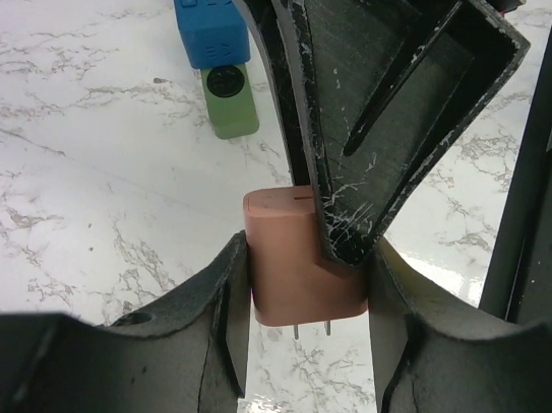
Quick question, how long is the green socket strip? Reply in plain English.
A ruler laid along the green socket strip would read about 7.0cm.

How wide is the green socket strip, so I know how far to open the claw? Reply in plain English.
The estimated width of the green socket strip is 4.3cm.

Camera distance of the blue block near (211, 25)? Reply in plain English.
Seen from the camera, the blue block near (211, 25) lies at a depth of 34.0cm.

